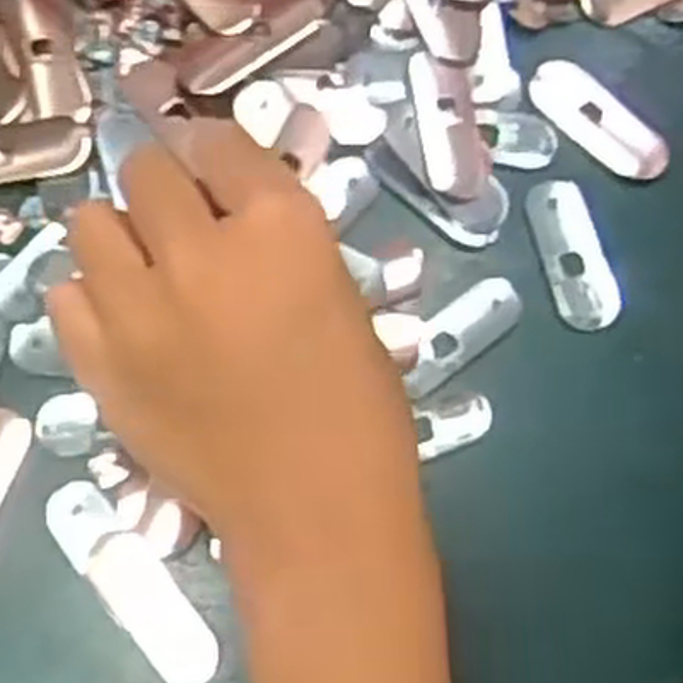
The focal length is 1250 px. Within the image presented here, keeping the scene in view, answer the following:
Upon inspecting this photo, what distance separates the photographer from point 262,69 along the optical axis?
0.398 meters

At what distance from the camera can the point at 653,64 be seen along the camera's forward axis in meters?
0.420

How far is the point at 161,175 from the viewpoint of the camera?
13.18 inches

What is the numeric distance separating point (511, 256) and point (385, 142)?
5.4 centimetres

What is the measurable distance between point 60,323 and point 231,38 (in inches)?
4.60

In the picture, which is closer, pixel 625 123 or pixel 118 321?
pixel 118 321

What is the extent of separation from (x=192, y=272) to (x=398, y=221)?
10.6 centimetres

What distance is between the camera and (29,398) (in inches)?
14.88

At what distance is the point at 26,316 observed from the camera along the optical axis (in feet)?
1.248

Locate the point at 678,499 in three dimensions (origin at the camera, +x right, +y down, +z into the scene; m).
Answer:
(0.101, 0.048, 0.385)

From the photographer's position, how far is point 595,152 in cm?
41.1

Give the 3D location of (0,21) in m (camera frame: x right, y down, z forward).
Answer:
(-0.111, -0.105, 0.405)

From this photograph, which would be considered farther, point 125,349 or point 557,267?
point 557,267

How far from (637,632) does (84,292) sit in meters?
0.189

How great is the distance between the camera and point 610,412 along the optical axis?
0.391 metres

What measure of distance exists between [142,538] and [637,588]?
14.8cm

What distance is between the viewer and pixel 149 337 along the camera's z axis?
0.313 m

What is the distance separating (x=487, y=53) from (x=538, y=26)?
0.083 feet

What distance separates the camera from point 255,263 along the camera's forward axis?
305 mm

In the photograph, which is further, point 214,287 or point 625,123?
point 625,123

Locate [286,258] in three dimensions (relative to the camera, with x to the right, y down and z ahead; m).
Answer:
(-0.013, -0.020, 0.304)
